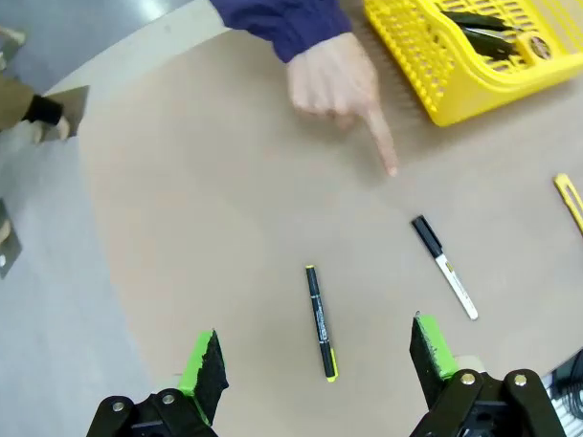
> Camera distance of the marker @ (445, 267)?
around 14.3 inches
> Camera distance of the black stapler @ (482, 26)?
around 14.7 inches
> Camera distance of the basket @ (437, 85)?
around 12.1 inches
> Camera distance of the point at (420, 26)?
around 10.6 inches
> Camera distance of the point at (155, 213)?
around 16.5 inches
